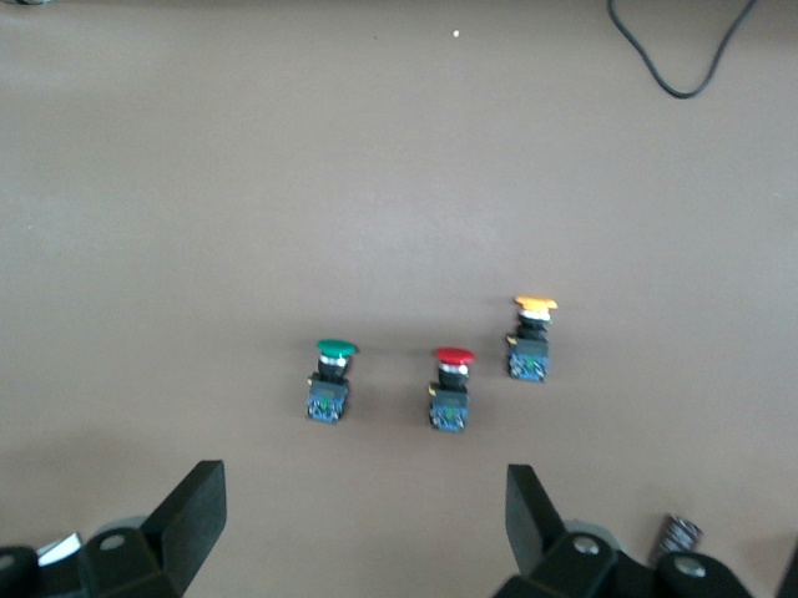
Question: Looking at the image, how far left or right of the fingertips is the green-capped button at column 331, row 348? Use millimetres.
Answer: 56 millimetres to the left

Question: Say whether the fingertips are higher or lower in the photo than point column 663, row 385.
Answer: lower

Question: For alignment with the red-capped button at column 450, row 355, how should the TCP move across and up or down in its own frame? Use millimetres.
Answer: 61 millimetres to the right and 29 millimetres down

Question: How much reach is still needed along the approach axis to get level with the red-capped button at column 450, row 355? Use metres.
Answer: 0.306 metres

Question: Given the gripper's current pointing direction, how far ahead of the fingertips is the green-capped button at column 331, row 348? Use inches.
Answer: 12.1 inches

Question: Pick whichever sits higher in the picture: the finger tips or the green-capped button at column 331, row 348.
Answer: the green-capped button at column 331, row 348

